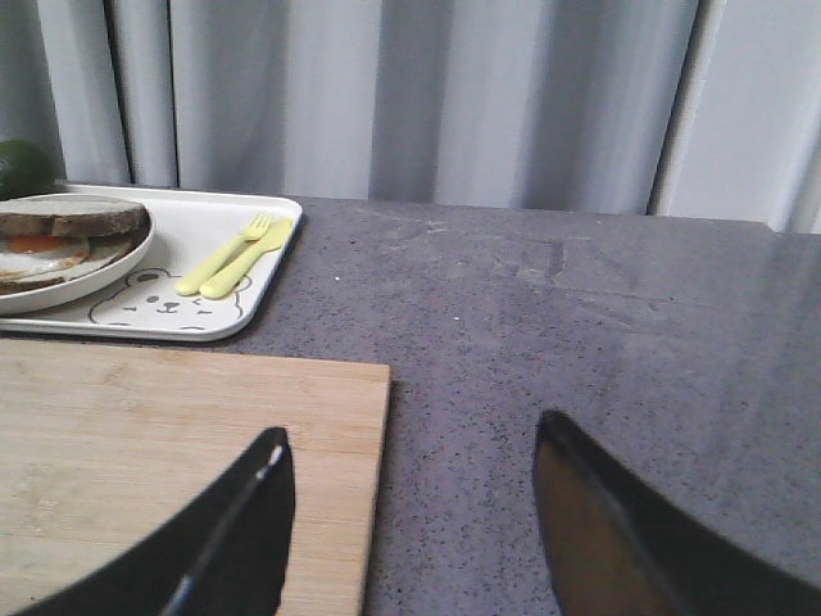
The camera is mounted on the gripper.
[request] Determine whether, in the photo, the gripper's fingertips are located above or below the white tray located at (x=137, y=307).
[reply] The gripper's fingertips appear below the white tray located at (x=137, y=307) in the photo.
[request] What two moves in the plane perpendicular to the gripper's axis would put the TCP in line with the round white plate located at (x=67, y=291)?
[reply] The gripper should go 0.262 metres left and 0.097 metres down.
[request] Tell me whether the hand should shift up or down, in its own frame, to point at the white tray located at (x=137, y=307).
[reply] In the tool frame, pointing straight at the white tray located at (x=137, y=307) requires the gripper to move down.
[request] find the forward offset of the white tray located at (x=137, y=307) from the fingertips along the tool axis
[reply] Something like 0.365 metres.
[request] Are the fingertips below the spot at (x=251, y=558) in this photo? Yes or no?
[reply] No.
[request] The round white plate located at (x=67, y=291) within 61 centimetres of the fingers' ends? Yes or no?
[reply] Yes.
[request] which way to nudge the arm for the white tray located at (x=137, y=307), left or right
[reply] Hmm, left.
